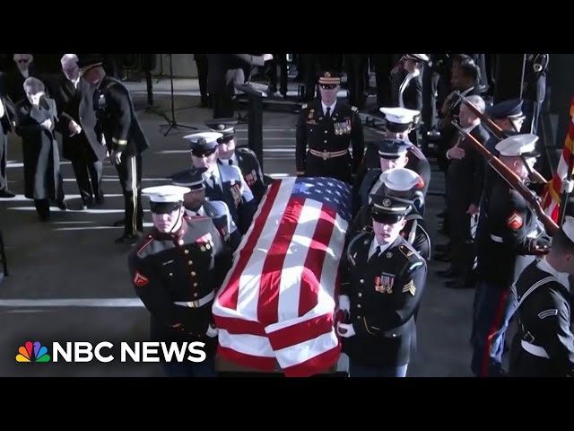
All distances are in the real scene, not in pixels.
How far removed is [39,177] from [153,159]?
6.17 feet

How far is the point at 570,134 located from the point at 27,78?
4.41m

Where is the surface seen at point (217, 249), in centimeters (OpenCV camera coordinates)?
(-31, 15, 309)

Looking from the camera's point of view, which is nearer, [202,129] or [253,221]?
[253,221]

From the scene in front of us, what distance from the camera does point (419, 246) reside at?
327 cm

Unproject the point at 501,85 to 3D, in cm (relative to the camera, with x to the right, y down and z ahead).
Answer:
(162, -98, 530)

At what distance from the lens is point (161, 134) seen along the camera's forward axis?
28.7 feet

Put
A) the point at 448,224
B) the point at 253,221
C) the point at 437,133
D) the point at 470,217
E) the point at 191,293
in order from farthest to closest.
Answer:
the point at 437,133, the point at 448,224, the point at 470,217, the point at 253,221, the point at 191,293

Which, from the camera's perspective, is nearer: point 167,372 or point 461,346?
point 167,372

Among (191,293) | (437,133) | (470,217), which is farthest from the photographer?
(437,133)

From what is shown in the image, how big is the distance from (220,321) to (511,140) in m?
1.63

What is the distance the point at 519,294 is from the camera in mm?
2666

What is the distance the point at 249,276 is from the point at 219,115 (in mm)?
3272

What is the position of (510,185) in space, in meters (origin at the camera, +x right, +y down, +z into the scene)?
(1.05, -0.14, 3.30)

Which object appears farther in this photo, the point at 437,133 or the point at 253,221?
the point at 437,133

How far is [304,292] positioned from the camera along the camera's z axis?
2.87 metres

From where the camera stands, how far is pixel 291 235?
3312 millimetres

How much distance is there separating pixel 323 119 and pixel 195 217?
5.81 ft

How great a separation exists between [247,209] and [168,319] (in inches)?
42.7

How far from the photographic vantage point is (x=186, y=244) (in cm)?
298

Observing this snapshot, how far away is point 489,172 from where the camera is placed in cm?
361

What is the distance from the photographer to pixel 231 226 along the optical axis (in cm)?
360

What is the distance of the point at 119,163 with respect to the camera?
5180 mm
